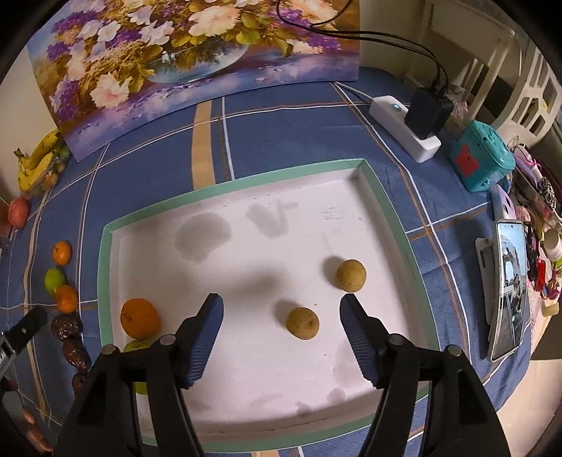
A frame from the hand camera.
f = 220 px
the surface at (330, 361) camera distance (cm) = 15.6
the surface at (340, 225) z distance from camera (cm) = 20.0
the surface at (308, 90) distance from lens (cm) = 29.2
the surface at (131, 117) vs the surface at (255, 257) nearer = surface at (255, 257)
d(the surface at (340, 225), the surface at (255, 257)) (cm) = 8.5
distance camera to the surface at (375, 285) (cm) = 17.7
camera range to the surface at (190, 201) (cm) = 19.6
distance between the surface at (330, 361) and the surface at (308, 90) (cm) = 37.7
